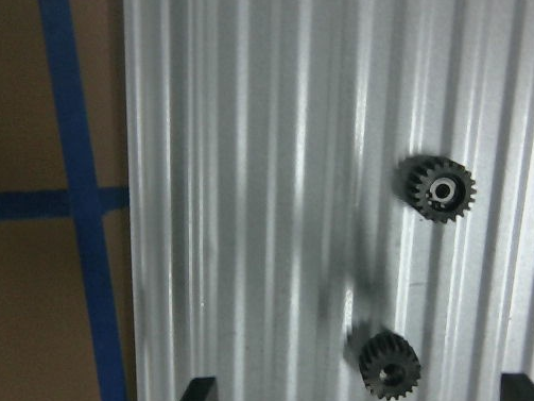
To spot the blue tape crossing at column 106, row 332 near the end of an edge-to-edge sweep of the photo, should the sweep begin at the left or right edge?
right
With the camera's leftward direction counted as positive, is the sideways correction the gripper needs to line up with the blue tape crossing negative or positive?
positive
